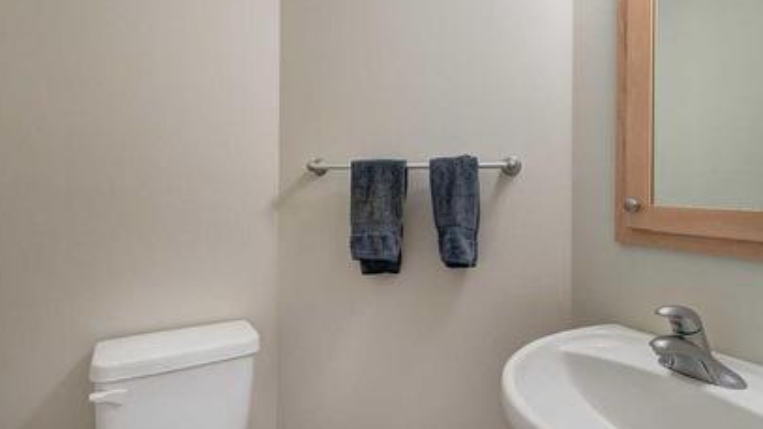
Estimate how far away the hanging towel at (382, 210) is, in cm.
116.4
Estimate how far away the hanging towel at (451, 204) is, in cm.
114.2
